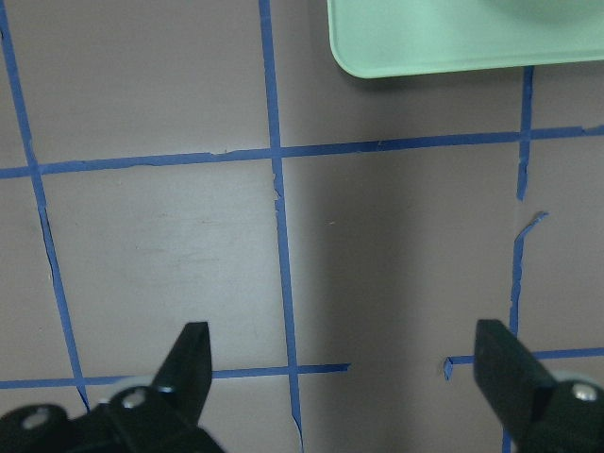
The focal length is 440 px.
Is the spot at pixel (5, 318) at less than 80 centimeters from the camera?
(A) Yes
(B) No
A
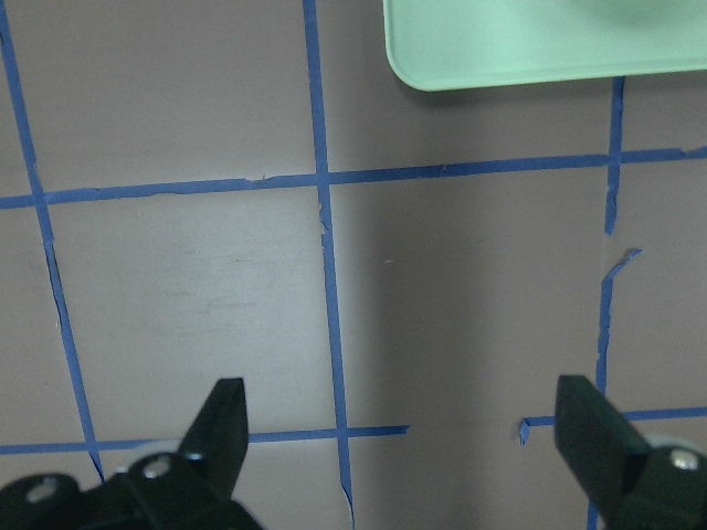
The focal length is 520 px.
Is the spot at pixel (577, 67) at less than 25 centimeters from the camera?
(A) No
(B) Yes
A
